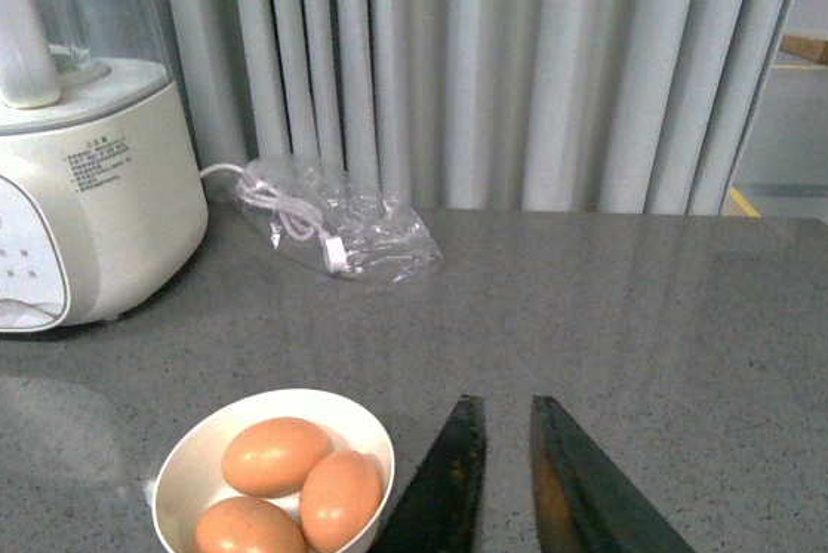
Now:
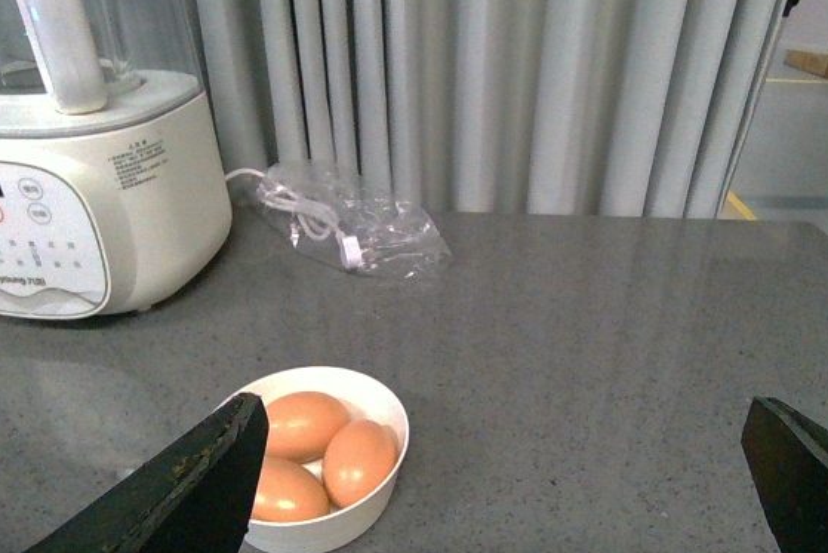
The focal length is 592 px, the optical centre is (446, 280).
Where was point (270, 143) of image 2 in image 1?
[250, 136]
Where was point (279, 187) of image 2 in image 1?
[259, 183]
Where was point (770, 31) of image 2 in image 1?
[781, 18]
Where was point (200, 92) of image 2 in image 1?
[169, 83]
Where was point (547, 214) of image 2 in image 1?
[543, 211]
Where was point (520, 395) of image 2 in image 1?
[516, 414]
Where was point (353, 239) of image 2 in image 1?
[337, 240]
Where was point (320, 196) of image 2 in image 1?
[303, 194]
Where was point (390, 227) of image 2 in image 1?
[376, 228]
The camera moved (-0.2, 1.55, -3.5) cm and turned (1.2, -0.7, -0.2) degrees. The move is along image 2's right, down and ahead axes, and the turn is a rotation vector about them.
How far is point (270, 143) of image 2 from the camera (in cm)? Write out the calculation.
Match in image 1: (250, 136)
Lens distortion: small
Corrected for the turn = (250, 136) rotated by (-1.2, 0.7, 0.2) degrees = (259, 149)
Parallax in x = 259 - 270 = -11 px
Pixels from centre = 259 - 446 = -187 px
Depth = (focal length × move right - pixels from centre × move ahead) / parallax = (592 × (-0.2) - (-187) × (-3.5)) / (-11) = (-118.4 - 654.5) / (-11) = -772.9 / (-11) = 70.3 cm
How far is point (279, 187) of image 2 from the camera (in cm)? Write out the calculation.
Match in image 1: (259, 183)
Lens distortion: small
Corrected for the turn = (259, 183) rotated by (-1.2, 0.7, 0.2) degrees = (268, 195)
Parallax in x = 268 - 279 = -11 px
Pixels from centre = 268 - 446 = -178 px
Depth = (focal length × move right - pixels from centre × move ahead) / parallax = (592 × (-0.2) - (-178) × (-3.5)) / (-11) = (-118.4 - 623) / (-11) = -741.4 / (-11) = 67.4 cm
